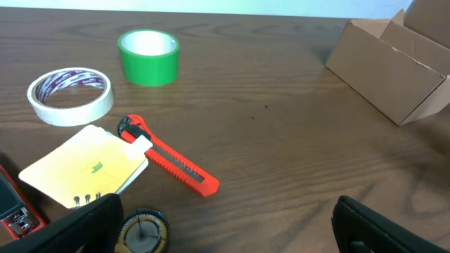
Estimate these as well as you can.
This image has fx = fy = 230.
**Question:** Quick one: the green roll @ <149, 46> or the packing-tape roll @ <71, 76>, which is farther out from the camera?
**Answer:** the green roll

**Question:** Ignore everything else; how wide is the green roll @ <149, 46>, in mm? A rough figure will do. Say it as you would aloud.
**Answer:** eighty-five millimetres

